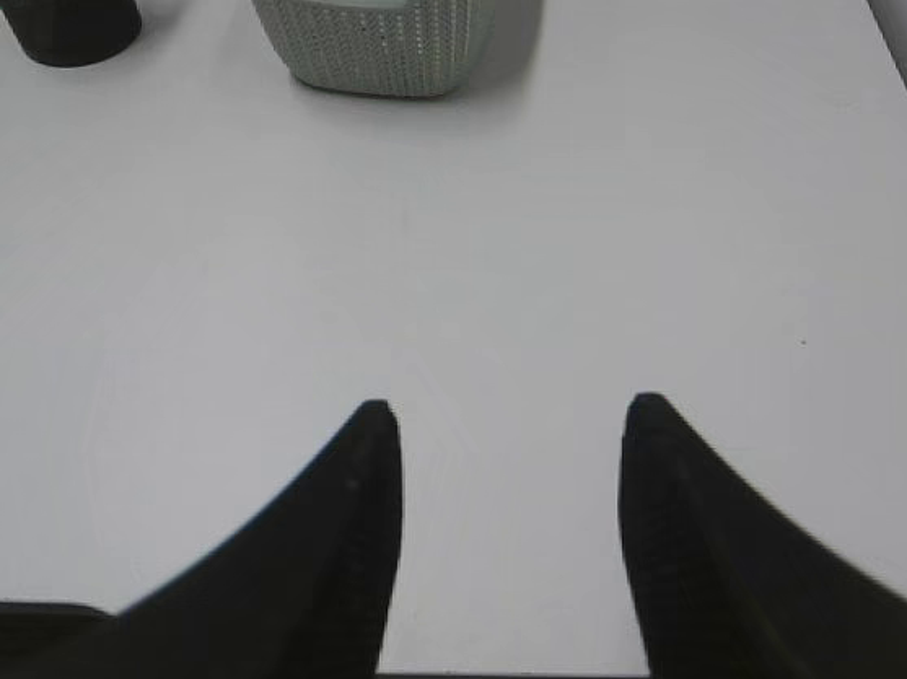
### How far should the end effector advance along its axis to be level with the basket at (367, 12)?
0.376 m along the approach axis.

### How far must I translate sideways so my jaws align with the basket at (367, 12)?
Should be 0.076 m to the left.

### In this camera frame, is the basket at (367, 12) above or below where the gripper is pointing, i.e. should it move up or down?
Should be up.

